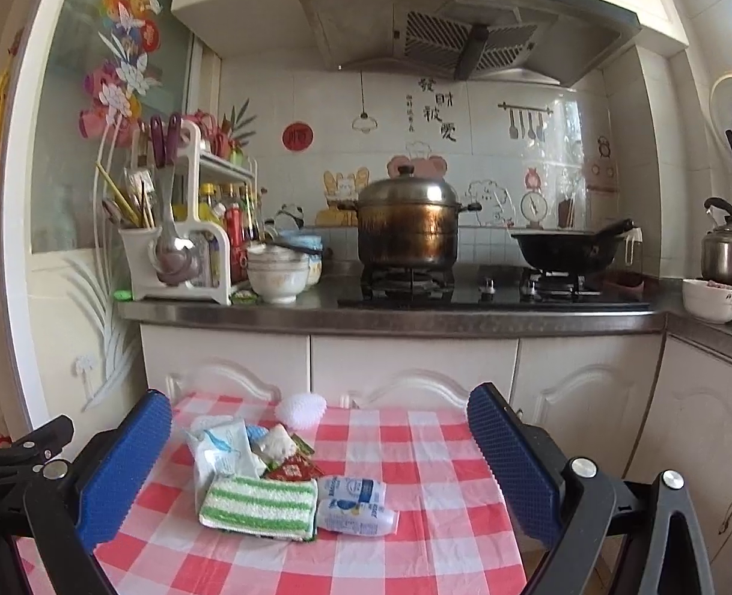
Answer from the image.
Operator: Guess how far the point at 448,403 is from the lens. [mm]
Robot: Roughly 705 mm from the viewpoint.
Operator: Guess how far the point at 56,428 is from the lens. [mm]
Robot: Roughly 145 mm from the viewpoint.
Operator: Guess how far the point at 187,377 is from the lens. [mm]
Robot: Roughly 730 mm from the viewpoint.
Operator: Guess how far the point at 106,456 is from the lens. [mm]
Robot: Roughly 66 mm from the viewpoint.
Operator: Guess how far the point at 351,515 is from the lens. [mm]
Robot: Roughly 367 mm from the viewpoint.
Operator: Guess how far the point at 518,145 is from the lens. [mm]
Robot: Roughly 1092 mm from the viewpoint.
